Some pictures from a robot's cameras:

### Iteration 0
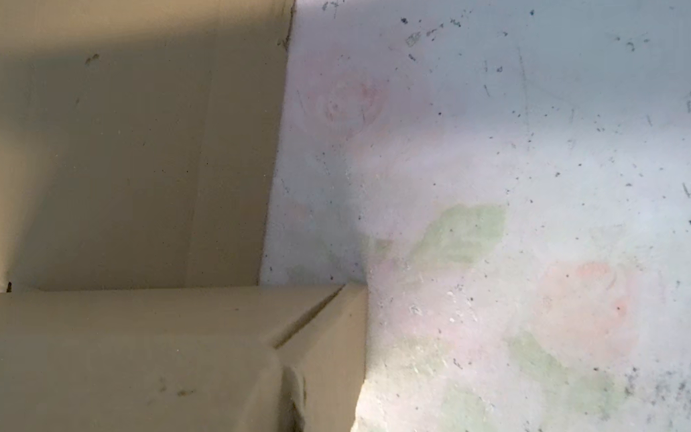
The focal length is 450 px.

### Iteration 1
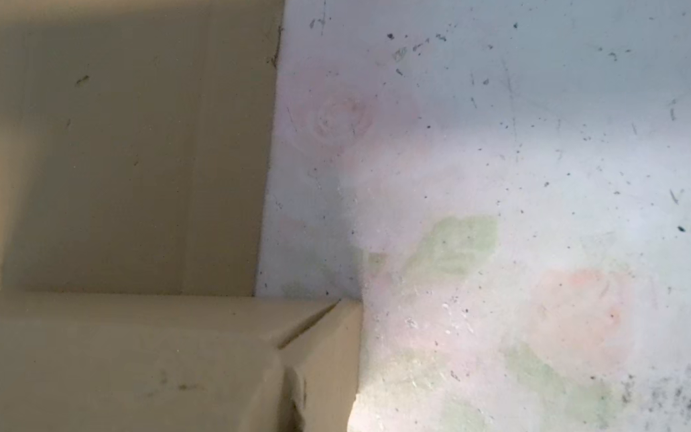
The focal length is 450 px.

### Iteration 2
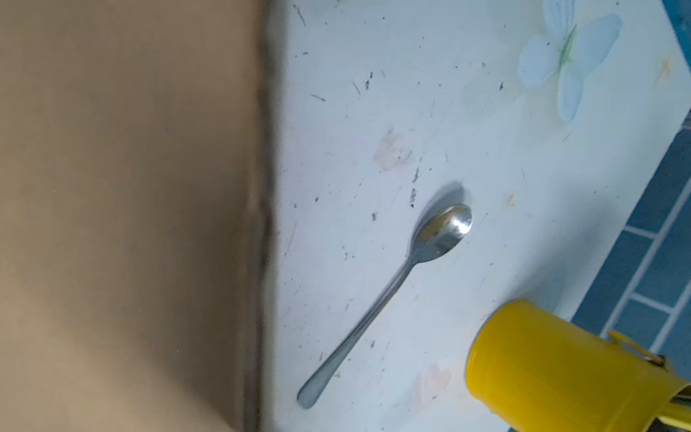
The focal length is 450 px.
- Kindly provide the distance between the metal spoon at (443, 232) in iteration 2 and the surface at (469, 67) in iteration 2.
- around 0.101 metres
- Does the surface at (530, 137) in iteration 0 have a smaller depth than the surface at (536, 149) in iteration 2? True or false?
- true
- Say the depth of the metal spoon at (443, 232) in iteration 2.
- around 0.326 metres
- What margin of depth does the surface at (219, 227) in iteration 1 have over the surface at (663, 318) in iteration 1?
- around 0.041 metres
